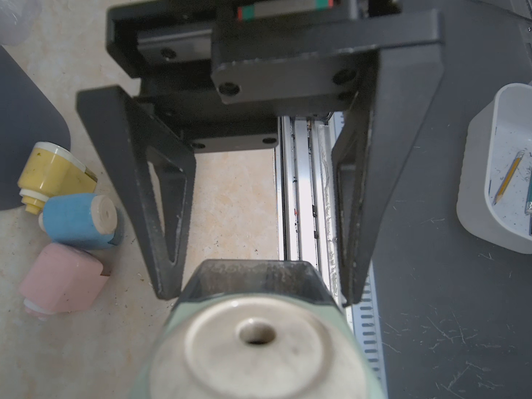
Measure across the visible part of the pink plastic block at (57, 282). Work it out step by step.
Actual size ≈ 8.2 cm
Opposite edges: (32, 266), (91, 304)
Size in pixels = √((91 - 32)² + (304 - 266)²) = 70 px
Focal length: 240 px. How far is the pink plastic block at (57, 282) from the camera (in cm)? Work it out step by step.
Distance = focal length · actual size / size in pixels = 240 · 8.2 / 70 = 28.1 cm
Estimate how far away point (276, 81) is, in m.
0.083
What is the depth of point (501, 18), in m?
0.508
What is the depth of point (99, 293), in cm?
34.9
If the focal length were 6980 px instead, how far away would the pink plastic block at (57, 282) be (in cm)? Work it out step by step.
Distance = focal length · actual size / size in pixels = 6980 · 8.2 / 70 = 817.7 cm
